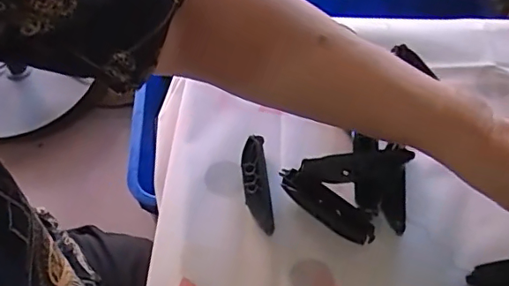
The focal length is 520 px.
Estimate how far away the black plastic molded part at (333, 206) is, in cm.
38.5
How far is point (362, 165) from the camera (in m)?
0.380
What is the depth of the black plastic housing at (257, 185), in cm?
39.7
